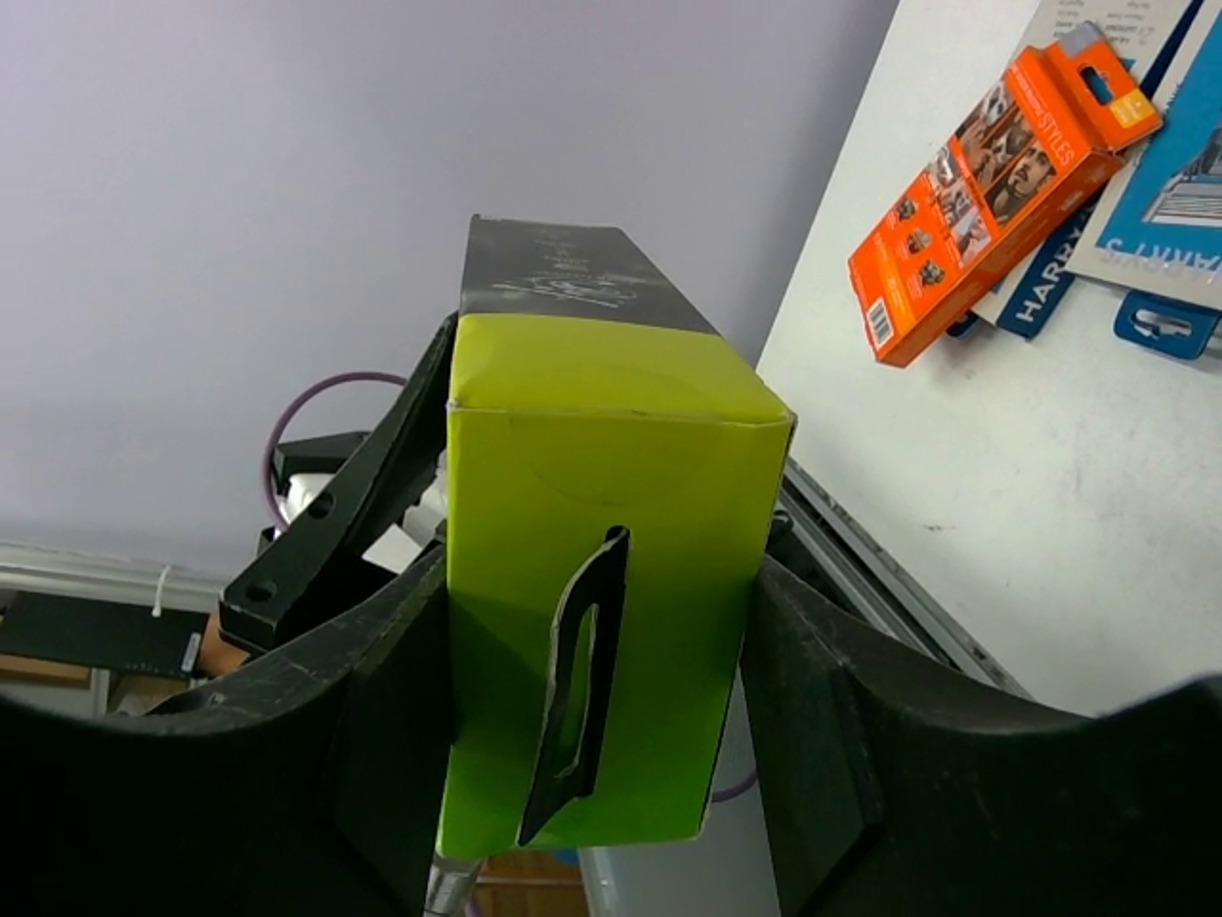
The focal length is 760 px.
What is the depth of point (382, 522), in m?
0.25
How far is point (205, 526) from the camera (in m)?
0.77
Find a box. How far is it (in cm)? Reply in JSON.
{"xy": [617, 447], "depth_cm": 11.1}
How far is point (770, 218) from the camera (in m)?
0.77
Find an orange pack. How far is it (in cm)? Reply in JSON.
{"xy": [1037, 148], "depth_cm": 40.2}
